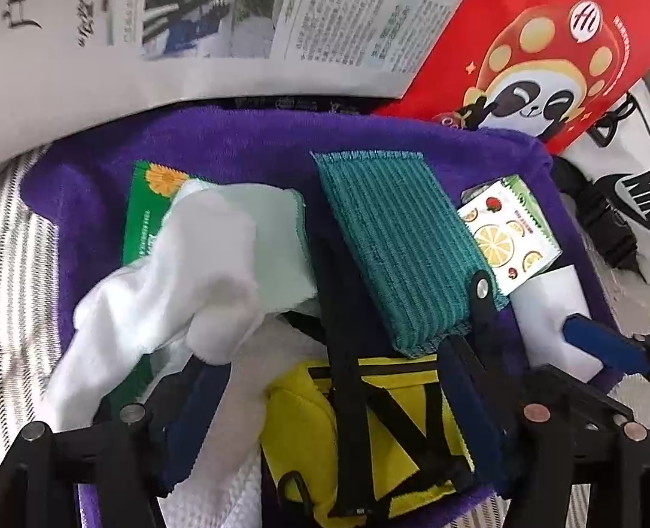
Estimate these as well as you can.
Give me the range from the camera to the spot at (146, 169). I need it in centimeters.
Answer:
16
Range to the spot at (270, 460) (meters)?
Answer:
0.12
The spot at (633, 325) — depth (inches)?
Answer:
12
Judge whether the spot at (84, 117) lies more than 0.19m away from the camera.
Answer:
No.
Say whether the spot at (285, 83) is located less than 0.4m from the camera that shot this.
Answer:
Yes.
